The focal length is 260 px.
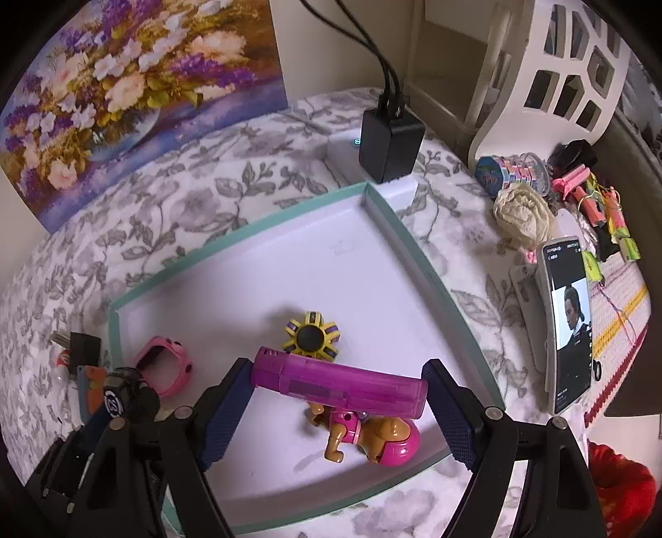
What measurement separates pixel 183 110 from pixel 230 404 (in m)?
0.424

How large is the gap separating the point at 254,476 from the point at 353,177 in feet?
0.978

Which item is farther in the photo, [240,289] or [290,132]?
[290,132]

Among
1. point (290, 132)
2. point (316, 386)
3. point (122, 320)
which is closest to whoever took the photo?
point (316, 386)

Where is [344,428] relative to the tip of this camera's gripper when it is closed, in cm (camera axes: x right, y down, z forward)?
(0.5, 5.3, 2.1)

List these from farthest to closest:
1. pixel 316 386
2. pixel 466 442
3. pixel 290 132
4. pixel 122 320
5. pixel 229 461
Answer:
1. pixel 290 132
2. pixel 122 320
3. pixel 229 461
4. pixel 316 386
5. pixel 466 442

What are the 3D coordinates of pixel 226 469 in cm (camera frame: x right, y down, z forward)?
(-9.1, 14.8, 15.8)

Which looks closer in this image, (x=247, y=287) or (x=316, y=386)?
(x=316, y=386)

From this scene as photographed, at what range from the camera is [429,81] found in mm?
382

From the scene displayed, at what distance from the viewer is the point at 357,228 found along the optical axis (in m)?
0.239

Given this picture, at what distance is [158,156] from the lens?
31.1 cm

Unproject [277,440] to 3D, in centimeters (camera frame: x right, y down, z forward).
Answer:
(-4.5, 11.6, 17.0)

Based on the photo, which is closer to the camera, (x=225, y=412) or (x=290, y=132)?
(x=225, y=412)

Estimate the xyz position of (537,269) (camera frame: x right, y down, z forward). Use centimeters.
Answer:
(20.6, -2.2, 20.0)

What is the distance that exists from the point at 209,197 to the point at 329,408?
0.867 feet

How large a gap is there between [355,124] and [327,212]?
0.619ft

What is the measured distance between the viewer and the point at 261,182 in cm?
26.9

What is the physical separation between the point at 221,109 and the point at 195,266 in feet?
0.920

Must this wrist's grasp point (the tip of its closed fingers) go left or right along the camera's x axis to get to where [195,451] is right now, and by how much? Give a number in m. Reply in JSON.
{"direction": "left", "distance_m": 0.044}

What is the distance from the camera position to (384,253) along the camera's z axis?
8.99 inches

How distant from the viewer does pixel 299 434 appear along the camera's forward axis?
17.2cm

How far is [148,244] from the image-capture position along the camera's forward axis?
0.799ft

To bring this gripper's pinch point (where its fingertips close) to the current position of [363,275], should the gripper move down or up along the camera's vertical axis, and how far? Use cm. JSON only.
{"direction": "up", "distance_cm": 5.0}

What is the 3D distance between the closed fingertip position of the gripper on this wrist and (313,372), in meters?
0.025

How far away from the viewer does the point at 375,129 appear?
178mm

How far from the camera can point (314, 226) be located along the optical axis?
24.0 centimetres

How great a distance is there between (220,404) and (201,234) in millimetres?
223
